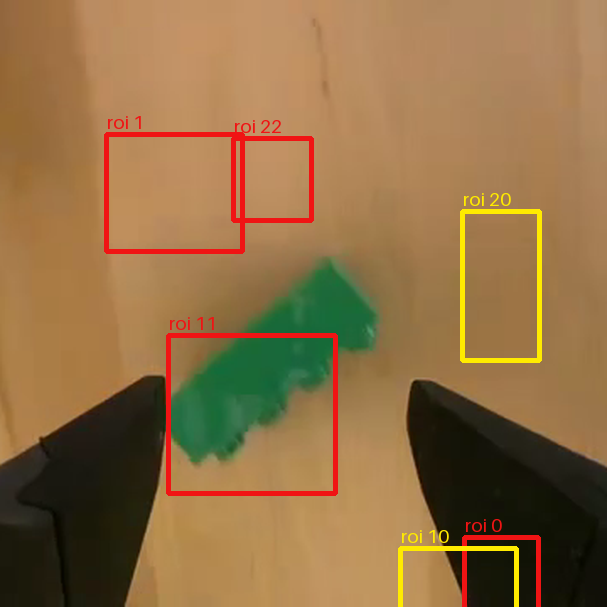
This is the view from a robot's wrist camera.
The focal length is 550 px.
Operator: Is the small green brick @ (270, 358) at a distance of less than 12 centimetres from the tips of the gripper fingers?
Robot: yes
